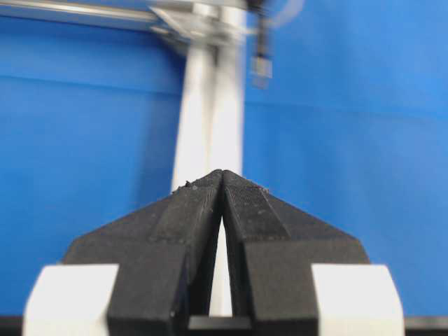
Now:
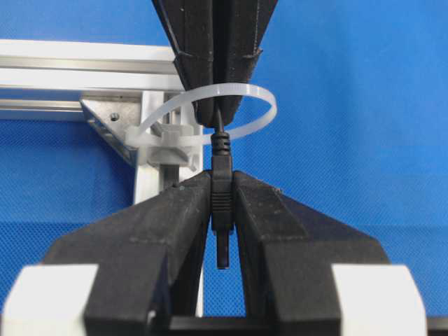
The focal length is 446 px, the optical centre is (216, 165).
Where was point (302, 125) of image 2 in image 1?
[307, 49]
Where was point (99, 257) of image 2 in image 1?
on the gripper
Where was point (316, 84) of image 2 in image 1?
[318, 25]
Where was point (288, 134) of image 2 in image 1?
[297, 53]
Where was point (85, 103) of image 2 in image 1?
[153, 10]
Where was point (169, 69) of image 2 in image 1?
out of view
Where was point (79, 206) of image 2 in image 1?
[144, 82]
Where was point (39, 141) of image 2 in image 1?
[114, 41]
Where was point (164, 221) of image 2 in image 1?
on the gripper
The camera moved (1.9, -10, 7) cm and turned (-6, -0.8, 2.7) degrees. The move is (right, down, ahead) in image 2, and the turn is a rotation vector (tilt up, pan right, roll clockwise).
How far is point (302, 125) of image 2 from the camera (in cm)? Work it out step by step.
Match in image 1: (307, 49)
Lens distortion: small
Corrected for the turn = (307, 49) rotated by (6, 0.8, -2.7) degrees = (310, -7)
Shift in y = -7 - 125 = -132 px
Pixels from centre = -7 - 165 = -172 px
Depth = (focal length × move down - pixels from centre × move ahead) / shift = (446 × (-10) - (-172) × 7) / (-132) = (-4460 - (-1204)) / (-132) = -3256 / (-132) = 24.7 cm
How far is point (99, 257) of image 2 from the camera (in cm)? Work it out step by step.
Match in image 1: it moves with the camera, so can't triangulate
Depth ≈ 7.2 cm
